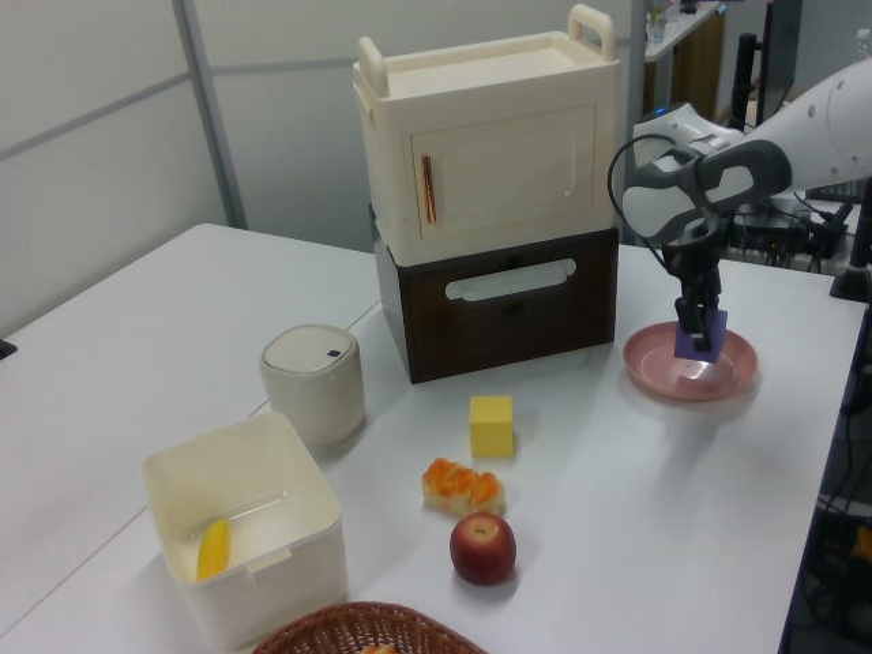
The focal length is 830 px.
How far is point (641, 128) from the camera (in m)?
1.085
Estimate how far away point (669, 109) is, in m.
1.068
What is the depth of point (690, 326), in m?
1.184
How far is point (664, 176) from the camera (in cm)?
96.8
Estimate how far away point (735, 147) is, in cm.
86.9
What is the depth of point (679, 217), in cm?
96.9
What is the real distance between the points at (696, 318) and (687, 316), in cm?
1.3
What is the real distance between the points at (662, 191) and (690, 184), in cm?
4.5
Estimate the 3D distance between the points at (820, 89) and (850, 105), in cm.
5.7
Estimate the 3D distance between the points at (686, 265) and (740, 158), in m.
0.312
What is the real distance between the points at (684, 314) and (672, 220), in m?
0.227
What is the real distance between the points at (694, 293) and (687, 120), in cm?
24.7
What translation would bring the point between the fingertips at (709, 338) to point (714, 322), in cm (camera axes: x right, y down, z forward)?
1.3, -2.5, 1.6
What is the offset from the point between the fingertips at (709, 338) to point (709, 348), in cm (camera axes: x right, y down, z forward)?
-1.0, 1.3, -3.2
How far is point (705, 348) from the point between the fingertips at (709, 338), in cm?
4.3
